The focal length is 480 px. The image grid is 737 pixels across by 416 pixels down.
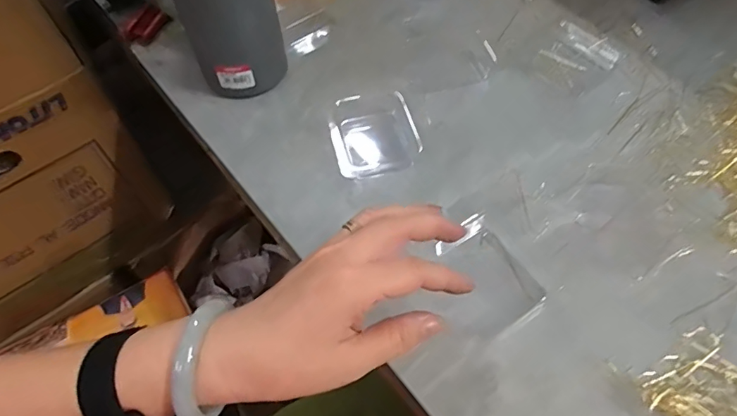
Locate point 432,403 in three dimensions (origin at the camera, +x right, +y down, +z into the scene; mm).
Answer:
(40, 123, 299)

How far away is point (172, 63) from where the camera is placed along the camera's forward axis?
49.7cm

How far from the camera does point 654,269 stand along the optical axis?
343 mm

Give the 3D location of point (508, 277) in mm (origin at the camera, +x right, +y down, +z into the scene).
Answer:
(102, 50, 345)

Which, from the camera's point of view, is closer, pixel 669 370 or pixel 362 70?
pixel 669 370

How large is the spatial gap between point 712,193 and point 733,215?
0.88 inches

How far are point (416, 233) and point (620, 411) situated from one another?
16.9 cm

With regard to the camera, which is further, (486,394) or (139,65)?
(139,65)

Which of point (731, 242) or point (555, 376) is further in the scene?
point (731, 242)

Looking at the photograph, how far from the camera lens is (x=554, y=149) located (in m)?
0.41

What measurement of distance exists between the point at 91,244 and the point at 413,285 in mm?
599

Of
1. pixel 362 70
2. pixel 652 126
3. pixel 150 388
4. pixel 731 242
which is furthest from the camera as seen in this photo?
pixel 362 70

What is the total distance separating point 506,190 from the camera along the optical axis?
0.39 metres

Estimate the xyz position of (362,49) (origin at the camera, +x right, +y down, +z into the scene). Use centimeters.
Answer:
(-0.6, -16.6, 49.9)

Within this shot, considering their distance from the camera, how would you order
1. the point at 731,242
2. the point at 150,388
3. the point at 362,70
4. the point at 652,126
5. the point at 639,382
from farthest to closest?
the point at 362,70
the point at 652,126
the point at 731,242
the point at 639,382
the point at 150,388

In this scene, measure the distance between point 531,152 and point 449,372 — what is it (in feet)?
0.67

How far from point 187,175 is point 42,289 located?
25.2 centimetres

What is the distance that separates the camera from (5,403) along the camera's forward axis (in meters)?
0.25

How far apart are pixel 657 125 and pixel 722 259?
0.14 meters

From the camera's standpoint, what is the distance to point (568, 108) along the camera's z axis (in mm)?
440

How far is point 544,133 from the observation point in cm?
42.4

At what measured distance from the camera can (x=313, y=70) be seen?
478 millimetres

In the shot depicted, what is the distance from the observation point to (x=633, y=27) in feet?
1.63
